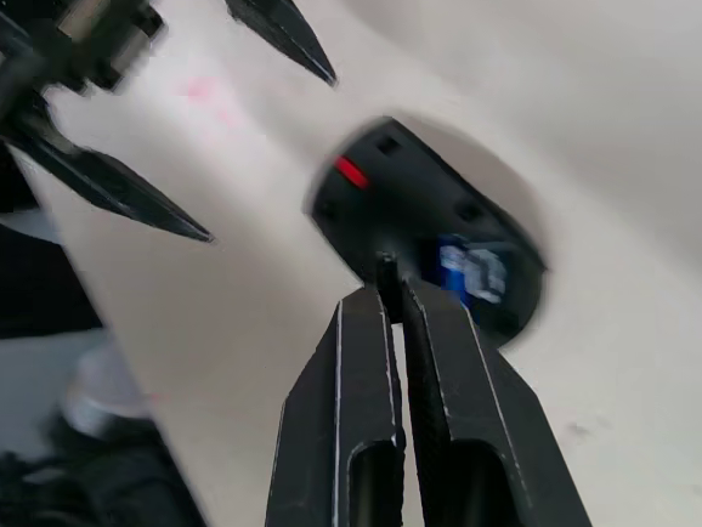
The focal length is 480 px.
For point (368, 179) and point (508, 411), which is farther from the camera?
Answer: point (368, 179)
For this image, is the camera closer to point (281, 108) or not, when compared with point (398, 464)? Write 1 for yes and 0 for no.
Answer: 0
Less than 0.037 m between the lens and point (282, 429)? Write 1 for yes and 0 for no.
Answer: 0
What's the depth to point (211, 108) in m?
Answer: 0.271
